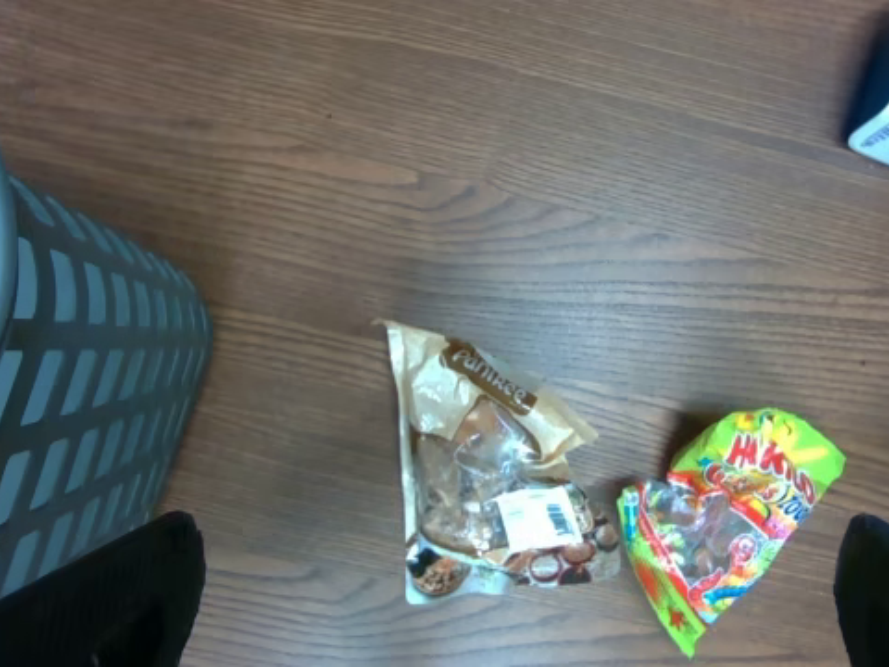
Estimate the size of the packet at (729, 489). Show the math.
Real size ≈ 15.5 cm
Endpoints: (645, 588), (794, 415)
Size in the image = √((794 - 645)² + (588 - 415)²) = 228 px
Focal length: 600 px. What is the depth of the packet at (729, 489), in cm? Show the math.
Distance = focal length × real size / size in the image = 600 × 15.5 / 228 = 40.8 cm
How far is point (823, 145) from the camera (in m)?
0.456
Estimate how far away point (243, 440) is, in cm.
41.3
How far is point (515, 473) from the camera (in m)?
0.394
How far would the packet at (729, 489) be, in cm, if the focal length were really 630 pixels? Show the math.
Distance = focal length × real size / size in the image = 630 × 15.5 / 228 = 42.8 cm
